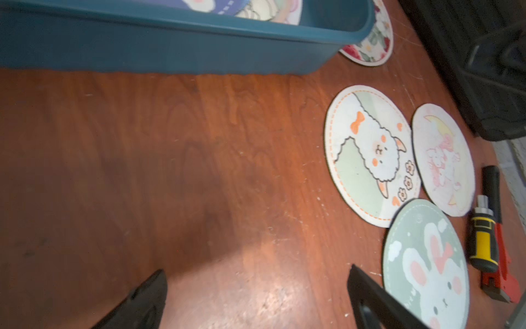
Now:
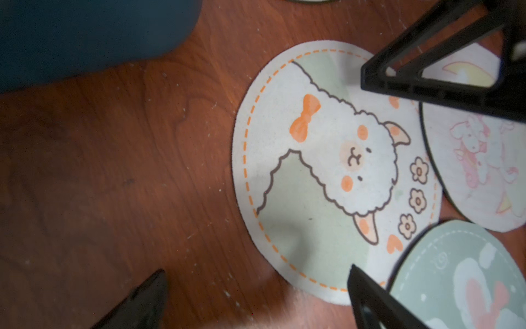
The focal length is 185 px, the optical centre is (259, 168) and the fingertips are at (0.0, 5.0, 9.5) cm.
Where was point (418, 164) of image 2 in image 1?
[409, 164]
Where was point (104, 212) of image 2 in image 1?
[271, 140]
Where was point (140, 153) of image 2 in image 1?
[286, 117]
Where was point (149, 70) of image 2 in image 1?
[291, 80]
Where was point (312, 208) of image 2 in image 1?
[358, 168]
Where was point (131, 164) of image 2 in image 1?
[282, 121]
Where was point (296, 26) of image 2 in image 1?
[355, 76]
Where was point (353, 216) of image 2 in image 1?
[376, 180]
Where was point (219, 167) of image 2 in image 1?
[318, 135]
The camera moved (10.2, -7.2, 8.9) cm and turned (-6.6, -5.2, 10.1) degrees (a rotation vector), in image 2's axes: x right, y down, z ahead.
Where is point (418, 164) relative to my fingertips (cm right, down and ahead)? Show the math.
Match in image 1: (409, 164)
Lens distortion: small
Corrected for the turn = (409, 164) rotated by (6.6, 5.2, -10.1) degrees = (437, 111)
Shift in y = 111 − 164 = -53 px
Pixels from centre = 111 − 168 = -57 px
Depth = (focal length × move down − pixels from centre × move ahead) ÷ shift = (185 × (-7.2) − (-57) × 8.9) ÷ (-53) = (-1332 − (-507.3)) ÷ (-53) = -824.7 ÷ (-53) = 15.6 cm
Right of the camera = (x − centre x) × depth ÷ focal length = (418 − 259) × 15.6 ÷ 185 = 13.4 cm
Down from the camera = (y − centre y) × depth ÷ focal length = (164 − 168) × 15.6 ÷ 185 = -0.3 cm
From the fingertips = (right, down, depth) − fingertips = (13.4, -0.3, 15.6) − (0.0, 5.0, 9.5) = (13.4, -5.3, 6.1) cm
If I closed now, would that point be between the fingertips? no
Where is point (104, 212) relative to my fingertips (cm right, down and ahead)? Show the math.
Match in image 1: (271, 140)
Lens distortion: small
Corrected for the turn = (271, 140) rotated by (6.6, 5.2, -10.1) degrees = (281, 114)
Shift in x = 281 − 104 = 177 px
Pixels from centre = 281 − 259 = 22 px
Depth = (focal length × move right − pixels from centre × move ahead) ÷ shift = (185 × 10.2 − 22 × 8.9) ÷ 177 = (1887 − 195.8) ÷ 177 = 1691.2 ÷ 177 = 9.6 cm
Right of the camera ≈ -8.0 cm
Down from the camera ≈ 2.1 cm
From the fingertips = (right, down, depth) − fingertips = (-8.0, 2.1, 9.6) − (0.0, 5.0, 9.5) = (-8.0, -2.9, 0.1) cm
If I closed now, would that point be between the fingertips? no
